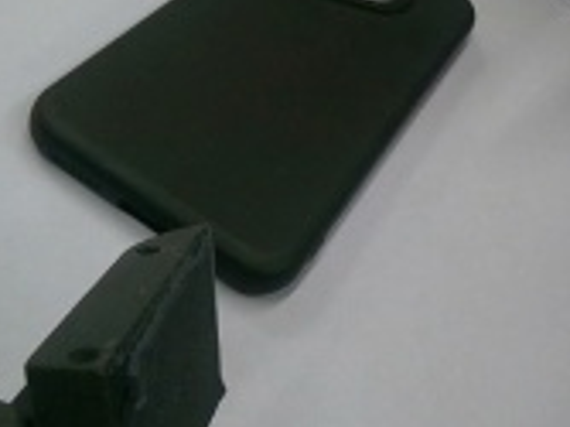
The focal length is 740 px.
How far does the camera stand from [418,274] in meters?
0.211

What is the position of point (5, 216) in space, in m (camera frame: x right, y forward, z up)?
(-0.064, 0.181, -0.001)

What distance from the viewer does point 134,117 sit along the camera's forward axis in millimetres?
198

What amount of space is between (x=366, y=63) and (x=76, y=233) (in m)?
0.108

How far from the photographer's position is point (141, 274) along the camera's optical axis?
0.297ft

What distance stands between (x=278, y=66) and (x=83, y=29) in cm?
5.6

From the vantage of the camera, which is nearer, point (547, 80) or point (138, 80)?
point (138, 80)

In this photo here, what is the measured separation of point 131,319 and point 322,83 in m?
0.160

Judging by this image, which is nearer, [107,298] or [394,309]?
[107,298]

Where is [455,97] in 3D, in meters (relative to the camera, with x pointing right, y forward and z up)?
(0.061, 0.263, 0.041)

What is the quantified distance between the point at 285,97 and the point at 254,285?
6.2 centimetres

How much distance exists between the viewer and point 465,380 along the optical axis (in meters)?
0.195

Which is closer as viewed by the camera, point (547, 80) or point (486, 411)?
point (486, 411)

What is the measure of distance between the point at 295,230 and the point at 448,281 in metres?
0.052

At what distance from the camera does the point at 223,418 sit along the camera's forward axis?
169 millimetres

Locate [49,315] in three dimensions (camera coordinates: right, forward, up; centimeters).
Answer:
(-5.2, 17.0, -2.3)

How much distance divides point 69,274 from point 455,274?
10.7cm

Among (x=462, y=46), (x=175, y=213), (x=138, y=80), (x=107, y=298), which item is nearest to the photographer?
(x=107, y=298)

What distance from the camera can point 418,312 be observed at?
20.3 centimetres

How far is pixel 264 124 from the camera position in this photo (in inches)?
8.32

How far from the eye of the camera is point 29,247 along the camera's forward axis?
178 millimetres

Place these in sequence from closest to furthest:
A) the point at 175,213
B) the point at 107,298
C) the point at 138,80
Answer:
the point at 107,298, the point at 175,213, the point at 138,80

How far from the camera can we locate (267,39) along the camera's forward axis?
23.2cm
